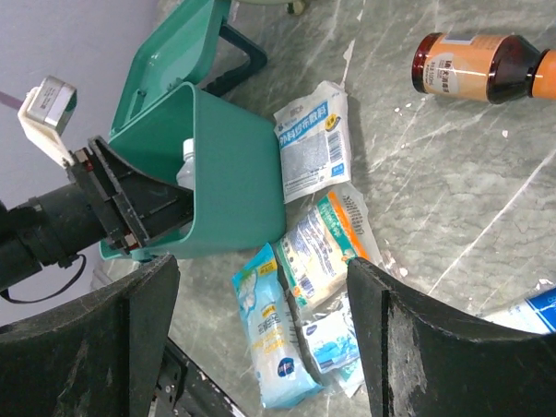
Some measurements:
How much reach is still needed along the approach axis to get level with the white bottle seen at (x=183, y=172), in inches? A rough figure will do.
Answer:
8 in forward.
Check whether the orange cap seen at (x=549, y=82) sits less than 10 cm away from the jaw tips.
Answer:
no
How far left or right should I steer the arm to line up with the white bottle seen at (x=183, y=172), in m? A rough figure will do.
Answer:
0.09 m left, approximately.
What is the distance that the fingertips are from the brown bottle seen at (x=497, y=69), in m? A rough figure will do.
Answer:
Something like 0.21 m.
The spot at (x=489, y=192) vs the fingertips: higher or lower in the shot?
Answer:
The spot at (x=489, y=192) is higher in the shot.
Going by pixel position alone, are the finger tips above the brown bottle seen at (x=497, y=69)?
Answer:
No.
